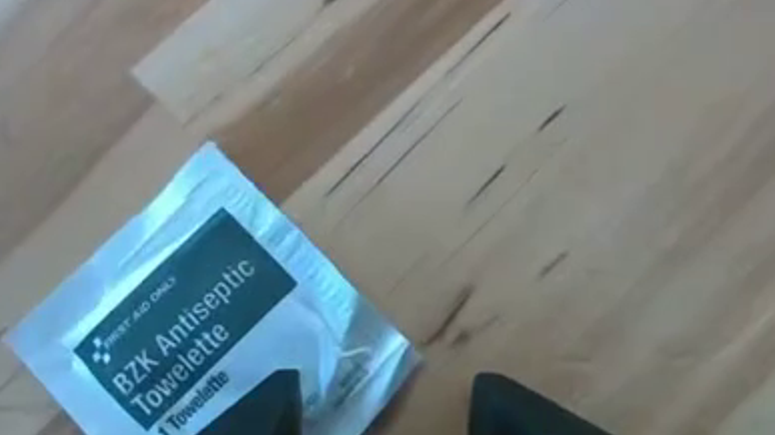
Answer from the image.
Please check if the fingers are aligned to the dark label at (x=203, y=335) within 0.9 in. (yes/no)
No
